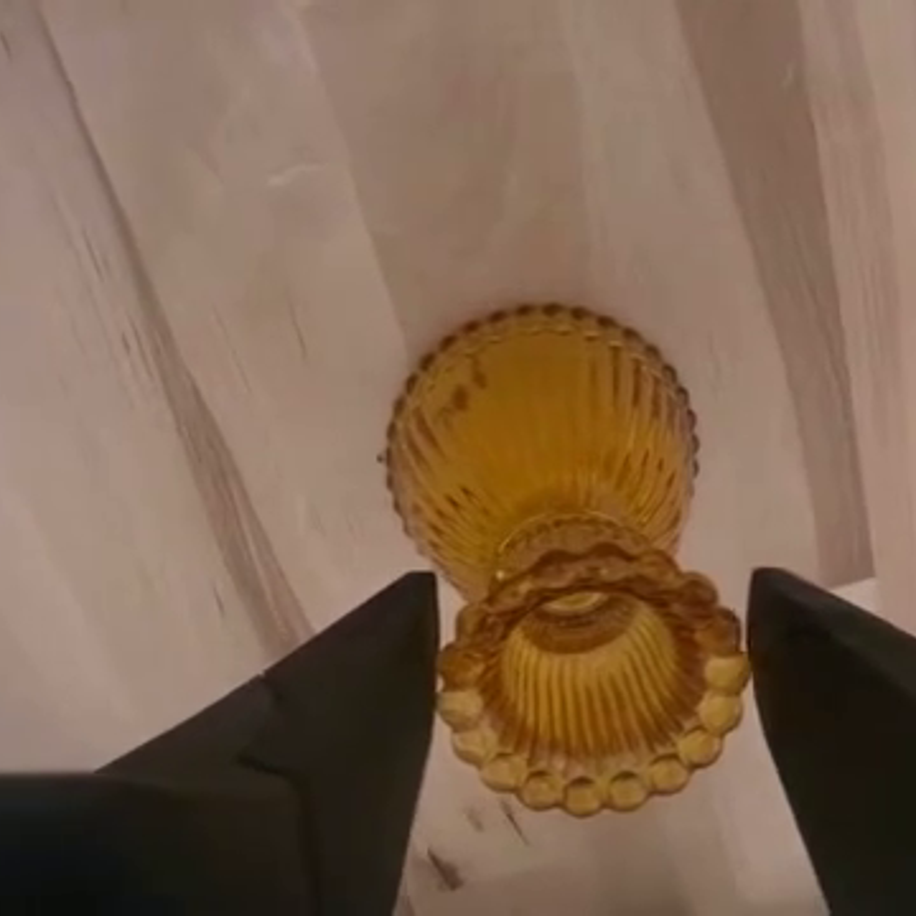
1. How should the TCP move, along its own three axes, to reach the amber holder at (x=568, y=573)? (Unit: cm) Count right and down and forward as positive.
[-0.5, -0.9, -0.9]
